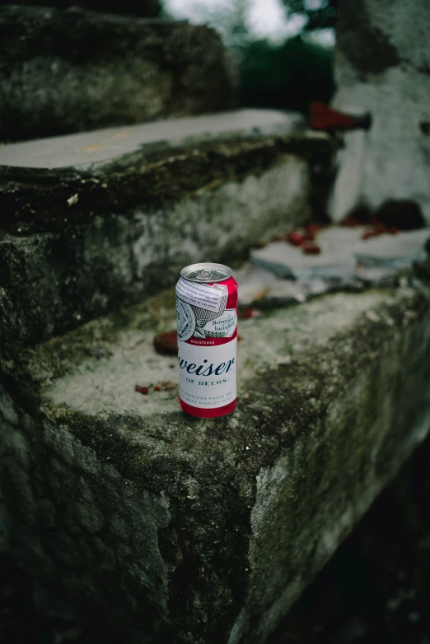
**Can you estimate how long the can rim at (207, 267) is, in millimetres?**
approximately 57 millimeters

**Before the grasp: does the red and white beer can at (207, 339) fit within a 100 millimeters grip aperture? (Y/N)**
Y

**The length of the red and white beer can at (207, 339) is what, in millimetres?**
approximately 161 millimeters

